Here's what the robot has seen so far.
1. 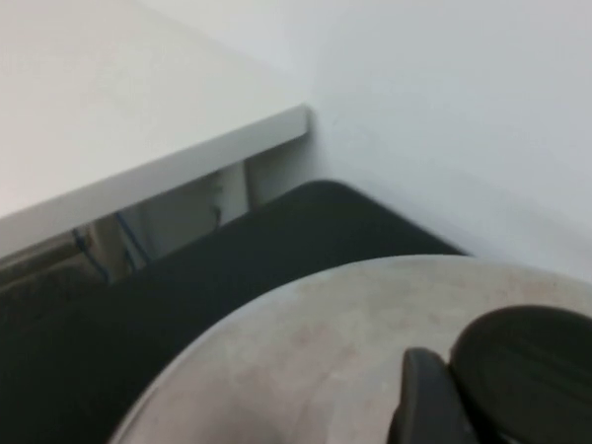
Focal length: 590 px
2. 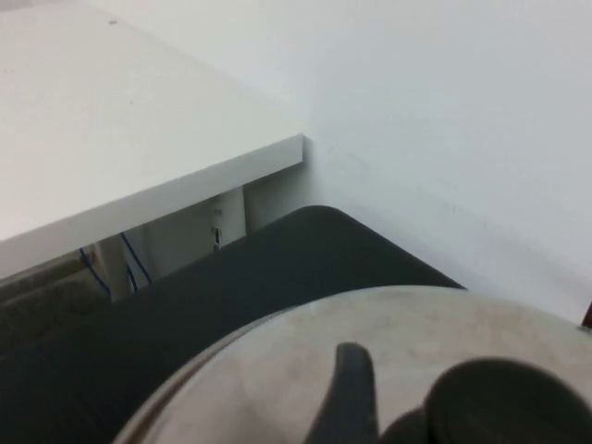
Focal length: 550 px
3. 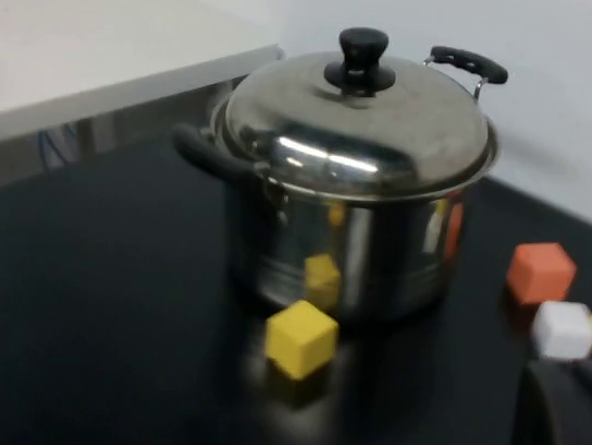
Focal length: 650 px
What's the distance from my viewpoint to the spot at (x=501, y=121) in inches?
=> Around 25.8 in.
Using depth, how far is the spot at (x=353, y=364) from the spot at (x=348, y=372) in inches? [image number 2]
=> Around 0.2 in.
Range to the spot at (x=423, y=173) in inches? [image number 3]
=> Around 16.4 in.
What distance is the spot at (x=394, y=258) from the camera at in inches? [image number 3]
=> Around 17.4 in.
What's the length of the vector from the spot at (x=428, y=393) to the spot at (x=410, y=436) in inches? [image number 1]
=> Around 0.5 in.
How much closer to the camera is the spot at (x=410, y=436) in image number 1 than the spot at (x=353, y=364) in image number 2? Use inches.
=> 0.9 in.
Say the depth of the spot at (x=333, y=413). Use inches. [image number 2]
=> Around 3.5 in.
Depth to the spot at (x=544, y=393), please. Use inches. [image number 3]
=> Around 4.0 in.
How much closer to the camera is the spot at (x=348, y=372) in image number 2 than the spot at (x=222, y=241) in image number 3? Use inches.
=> 17.5 in.
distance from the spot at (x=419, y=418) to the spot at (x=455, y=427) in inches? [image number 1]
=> Around 0.2 in.
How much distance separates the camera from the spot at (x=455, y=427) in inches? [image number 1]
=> Around 3.4 in.
